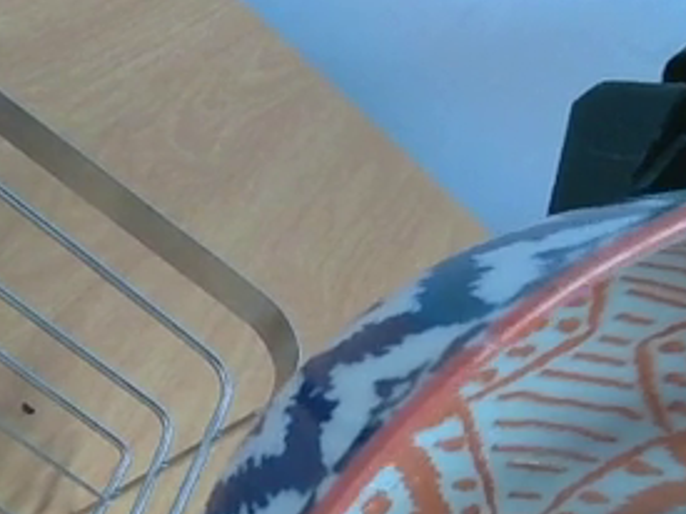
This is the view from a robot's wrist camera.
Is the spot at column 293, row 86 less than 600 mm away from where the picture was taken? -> No
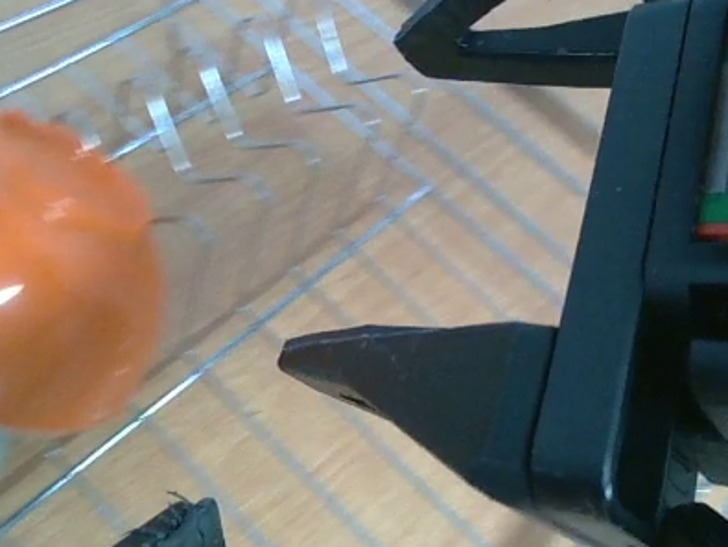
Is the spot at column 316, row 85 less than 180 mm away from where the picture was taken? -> No
